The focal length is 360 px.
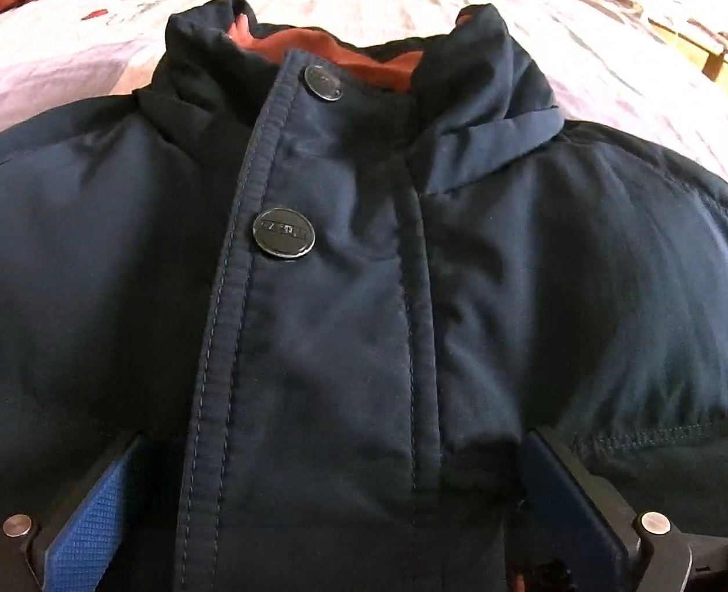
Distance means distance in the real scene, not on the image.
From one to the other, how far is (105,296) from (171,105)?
100 millimetres

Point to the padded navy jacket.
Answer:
(339, 288)

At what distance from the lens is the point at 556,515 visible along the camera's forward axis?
0.240ft

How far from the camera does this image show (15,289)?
0.281 feet

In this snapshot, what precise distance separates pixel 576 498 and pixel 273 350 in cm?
8.2

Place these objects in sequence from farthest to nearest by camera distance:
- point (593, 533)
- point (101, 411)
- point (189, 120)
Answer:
1. point (189, 120)
2. point (101, 411)
3. point (593, 533)

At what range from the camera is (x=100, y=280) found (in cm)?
10.0

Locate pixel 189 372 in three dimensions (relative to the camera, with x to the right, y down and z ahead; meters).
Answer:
(-0.050, 0.022, 0.098)

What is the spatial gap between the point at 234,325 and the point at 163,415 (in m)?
0.04

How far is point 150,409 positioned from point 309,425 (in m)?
0.05

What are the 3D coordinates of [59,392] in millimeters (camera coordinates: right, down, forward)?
(-94, 31, 84)

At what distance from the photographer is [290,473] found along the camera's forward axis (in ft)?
0.26

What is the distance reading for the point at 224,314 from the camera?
0.09 meters

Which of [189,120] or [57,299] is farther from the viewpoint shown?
[189,120]

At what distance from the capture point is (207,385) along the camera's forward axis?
0.266 ft

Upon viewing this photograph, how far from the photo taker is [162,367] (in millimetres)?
97

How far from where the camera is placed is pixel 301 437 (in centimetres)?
8.2

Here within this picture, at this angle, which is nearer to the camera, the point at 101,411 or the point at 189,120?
the point at 101,411
